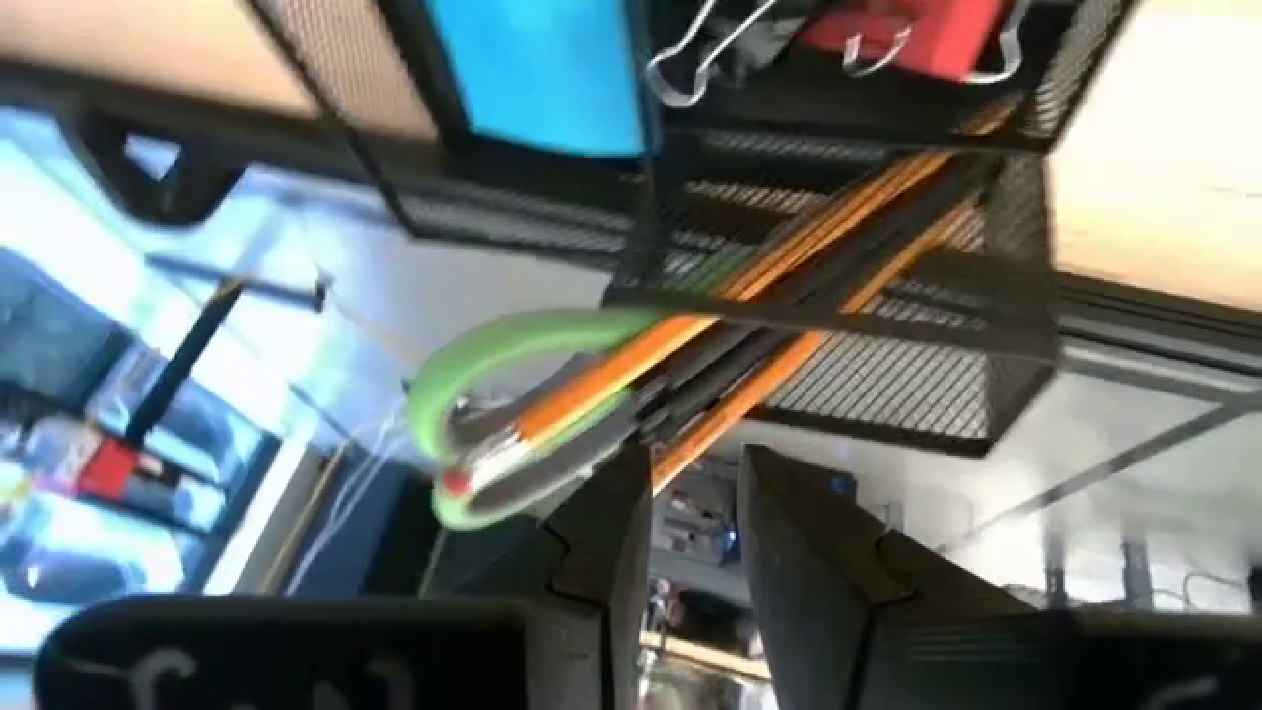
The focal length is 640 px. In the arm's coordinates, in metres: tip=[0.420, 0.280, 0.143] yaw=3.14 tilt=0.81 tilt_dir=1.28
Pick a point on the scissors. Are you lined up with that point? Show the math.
Scissors: pixel (493, 413)
Where the gripper would land if lowered vertically: (810, 30)
Error right in the image ≈ -0.049 m
Error up in the image ≈ -0.031 m
Image right, in the arm's axes = (cos(yaw), sin(yaw)) = (cos(3.14), sin(3.14)) = (-1.000, 0.002)
Image up, in the arm's axes = (-sin(yaw), cos(yaw)) = (-0.002, -1.000)
Move = error right × image right + error up × image up = -0.049 × (-1.000, 0.002) + (-0.031) × (-0.002, -1.000) = (0.049, 0.031) m
New position = tip + move = (0.420, 0.280) + (0.049, 0.031) = (0.469, 0.311) m
Length of the move = √(0.049² + 0.031²) = 0.058 m
Lined up (within 0.02 m)? 0.058 ≥ 0.02, so no
